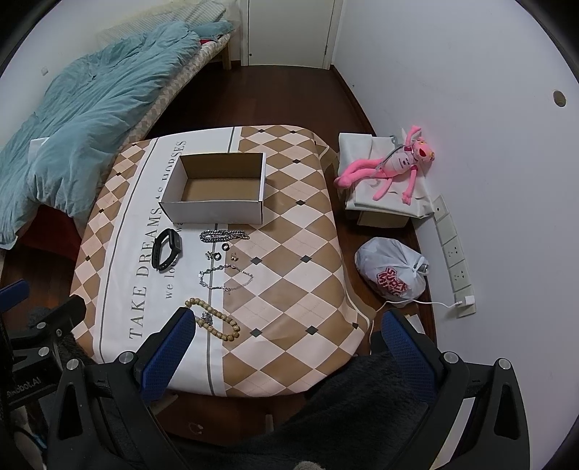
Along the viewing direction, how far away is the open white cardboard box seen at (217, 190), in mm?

436mm.

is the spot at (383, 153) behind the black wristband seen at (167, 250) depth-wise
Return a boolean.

True

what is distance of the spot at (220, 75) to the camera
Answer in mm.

1635mm.

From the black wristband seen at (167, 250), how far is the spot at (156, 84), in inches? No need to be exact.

28in.

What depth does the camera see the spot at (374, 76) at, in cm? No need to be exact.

102cm.

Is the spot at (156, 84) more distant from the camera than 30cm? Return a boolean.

True

